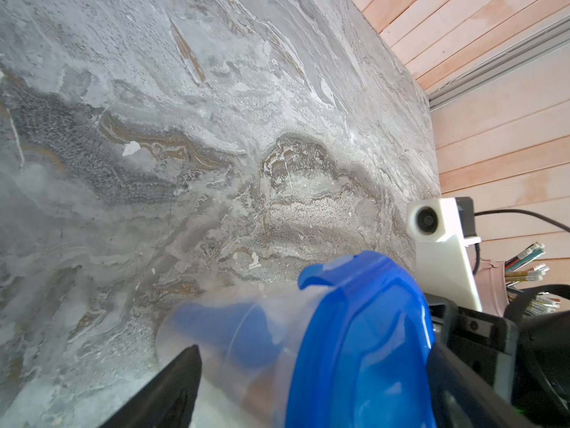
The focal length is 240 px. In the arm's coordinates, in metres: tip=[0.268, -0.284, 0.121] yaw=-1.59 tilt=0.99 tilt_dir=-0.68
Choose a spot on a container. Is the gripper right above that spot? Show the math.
Container: at (352, 375)
Spot straight below the gripper: (312, 355)
Error right in the image: about 0.003 m
Error up in the image: about -0.004 m
Image right, in the arm's axes = (cos(yaw), sin(yaw)) = (cos(-1.59), sin(-1.59)) = (-0.019, -1.000)
Image up, in the arm's axes = (-sin(yaw), cos(yaw)) = (1.000, -0.019)
Move = error right * image right + error up * image up = 0.003 * (-0.019, -1.000) + (-0.004) * (1.000, -0.019) = (-0.004, -0.003) m
Goal = tip + move = (0.268, -0.284) + (-0.004, -0.003) = (0.264, -0.287) m
Length of the move = sqrt((-0.004)^2 + (-0.003)^2) = 0.005 m
Lined up (within 0.02 m)? 0.005 < 0.02, so yes
